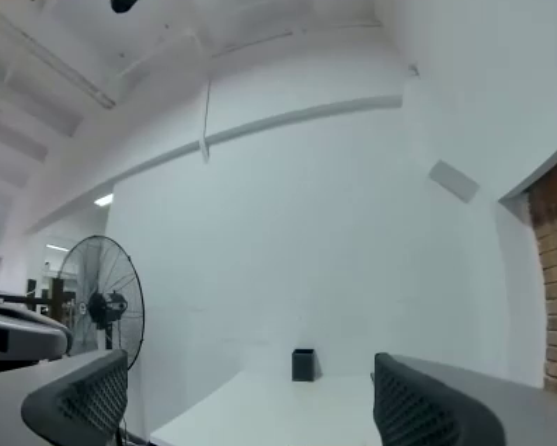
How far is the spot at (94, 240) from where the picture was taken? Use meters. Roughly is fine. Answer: Roughly 0.96 m
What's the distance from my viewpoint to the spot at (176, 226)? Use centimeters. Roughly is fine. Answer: Roughly 131 cm
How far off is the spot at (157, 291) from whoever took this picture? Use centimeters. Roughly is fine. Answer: Roughly 118 cm
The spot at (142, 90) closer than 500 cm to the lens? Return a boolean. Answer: True
